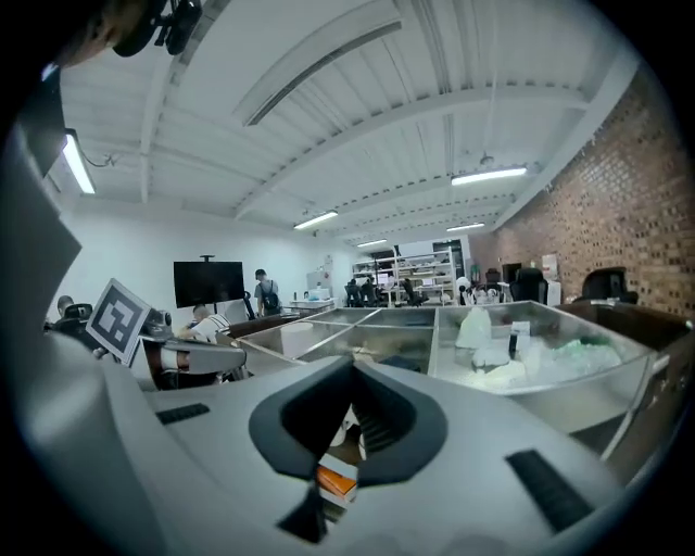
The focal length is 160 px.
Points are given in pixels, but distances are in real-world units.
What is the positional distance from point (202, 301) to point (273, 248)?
191.6cm

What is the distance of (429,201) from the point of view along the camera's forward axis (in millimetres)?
3199

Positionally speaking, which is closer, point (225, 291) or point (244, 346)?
point (244, 346)

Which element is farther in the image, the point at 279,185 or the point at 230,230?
the point at 230,230

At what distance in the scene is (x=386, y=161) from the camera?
2025mm

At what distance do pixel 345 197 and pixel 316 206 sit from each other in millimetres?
706

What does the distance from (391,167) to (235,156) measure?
7.191 ft

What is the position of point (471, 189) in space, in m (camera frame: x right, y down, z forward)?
(2.404, -1.655, 2.543)

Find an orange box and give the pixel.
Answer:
[337, 478]

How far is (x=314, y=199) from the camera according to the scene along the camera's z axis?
9.923 ft

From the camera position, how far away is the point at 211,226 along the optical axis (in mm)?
2545

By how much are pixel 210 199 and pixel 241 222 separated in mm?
824

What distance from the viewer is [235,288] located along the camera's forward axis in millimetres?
2595

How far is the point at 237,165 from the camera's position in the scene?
1731 millimetres

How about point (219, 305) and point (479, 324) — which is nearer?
point (479, 324)

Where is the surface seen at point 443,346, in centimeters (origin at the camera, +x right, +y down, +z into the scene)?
(24.6, 19.1, 37.0)

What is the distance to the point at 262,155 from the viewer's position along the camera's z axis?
1.676 metres

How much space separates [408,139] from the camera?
1593 mm
